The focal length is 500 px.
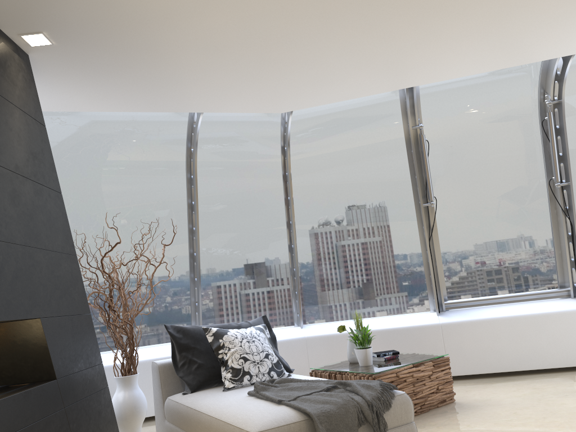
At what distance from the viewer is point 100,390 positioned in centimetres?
390

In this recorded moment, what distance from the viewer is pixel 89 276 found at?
550 centimetres

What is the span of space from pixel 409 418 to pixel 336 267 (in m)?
3.11

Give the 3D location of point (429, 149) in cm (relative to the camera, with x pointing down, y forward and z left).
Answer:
(-77, 580, -164)

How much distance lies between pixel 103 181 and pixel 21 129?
7.71 ft

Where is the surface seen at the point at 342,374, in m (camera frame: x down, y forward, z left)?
(1.39, 4.38, -0.48)

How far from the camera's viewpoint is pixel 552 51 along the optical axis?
4253 mm

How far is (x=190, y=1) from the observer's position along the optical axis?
297cm

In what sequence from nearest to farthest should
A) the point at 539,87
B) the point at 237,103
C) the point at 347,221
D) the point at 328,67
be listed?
the point at 328,67 → the point at 237,103 → the point at 539,87 → the point at 347,221

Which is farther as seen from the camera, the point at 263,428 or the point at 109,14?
the point at 109,14

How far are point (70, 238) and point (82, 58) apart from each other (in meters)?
1.29

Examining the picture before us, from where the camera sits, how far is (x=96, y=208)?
215 inches

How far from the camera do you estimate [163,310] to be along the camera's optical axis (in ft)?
19.1

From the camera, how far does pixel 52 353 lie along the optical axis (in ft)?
10.5

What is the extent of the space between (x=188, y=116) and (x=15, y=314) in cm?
309

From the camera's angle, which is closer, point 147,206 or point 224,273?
point 147,206

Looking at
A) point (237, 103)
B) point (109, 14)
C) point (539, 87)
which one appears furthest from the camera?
point (539, 87)

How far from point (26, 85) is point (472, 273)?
4.97 metres

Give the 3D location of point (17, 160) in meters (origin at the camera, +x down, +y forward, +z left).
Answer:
(-0.34, 3.04, 1.65)

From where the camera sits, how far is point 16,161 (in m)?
3.02

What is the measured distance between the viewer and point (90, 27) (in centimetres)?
311

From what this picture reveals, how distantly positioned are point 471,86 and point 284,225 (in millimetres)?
2664
